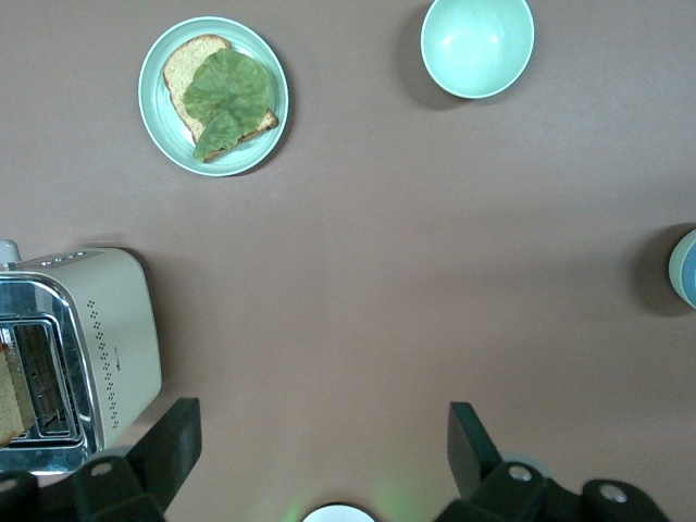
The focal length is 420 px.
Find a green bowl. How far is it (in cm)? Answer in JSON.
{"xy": [476, 42], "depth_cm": 54.2}
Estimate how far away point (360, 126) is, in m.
0.578
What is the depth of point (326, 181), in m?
0.595
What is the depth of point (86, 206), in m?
0.610
